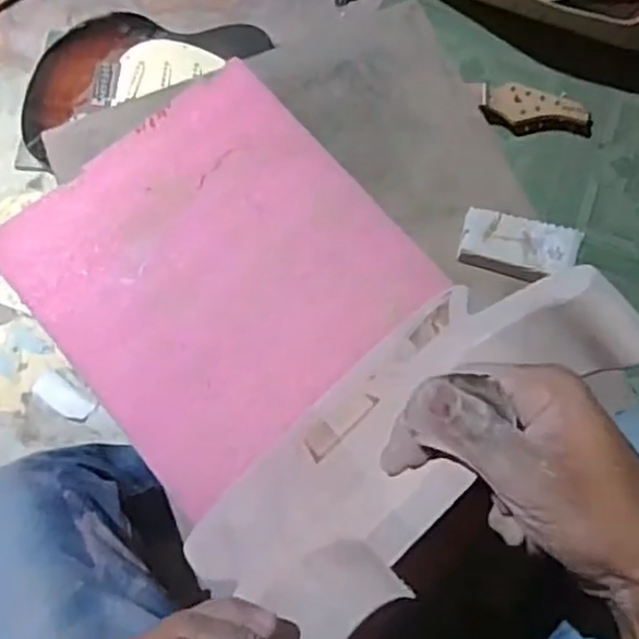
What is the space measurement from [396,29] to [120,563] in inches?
23.69

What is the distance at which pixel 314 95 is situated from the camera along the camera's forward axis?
2.443ft

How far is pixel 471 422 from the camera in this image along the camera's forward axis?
279 mm

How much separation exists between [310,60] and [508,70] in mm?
569

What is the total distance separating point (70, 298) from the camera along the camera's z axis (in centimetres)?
69.3

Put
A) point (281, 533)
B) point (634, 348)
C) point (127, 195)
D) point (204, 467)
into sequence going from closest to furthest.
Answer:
point (634, 348) < point (281, 533) < point (204, 467) < point (127, 195)

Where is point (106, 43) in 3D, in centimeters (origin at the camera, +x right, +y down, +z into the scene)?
(-36.4, -47.6, 117.2)

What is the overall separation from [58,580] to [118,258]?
31.0 centimetres

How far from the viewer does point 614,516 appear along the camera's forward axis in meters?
0.274

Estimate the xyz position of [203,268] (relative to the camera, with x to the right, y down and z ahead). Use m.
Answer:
(-0.116, -0.053, 0.699)

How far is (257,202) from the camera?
28.04 inches

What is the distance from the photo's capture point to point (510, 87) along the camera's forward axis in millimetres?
1150

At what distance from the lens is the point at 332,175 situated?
0.710 metres

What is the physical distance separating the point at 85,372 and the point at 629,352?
1.730ft

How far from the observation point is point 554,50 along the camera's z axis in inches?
45.17

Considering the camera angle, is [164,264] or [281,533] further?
[164,264]

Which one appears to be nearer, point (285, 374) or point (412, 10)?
point (285, 374)

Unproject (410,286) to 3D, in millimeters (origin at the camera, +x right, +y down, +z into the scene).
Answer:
(91, -35, 685)

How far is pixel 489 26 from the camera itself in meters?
1.181

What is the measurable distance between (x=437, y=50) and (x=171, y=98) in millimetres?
296

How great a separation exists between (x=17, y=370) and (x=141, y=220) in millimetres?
521

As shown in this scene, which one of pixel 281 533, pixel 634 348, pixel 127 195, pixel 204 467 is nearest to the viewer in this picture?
pixel 634 348
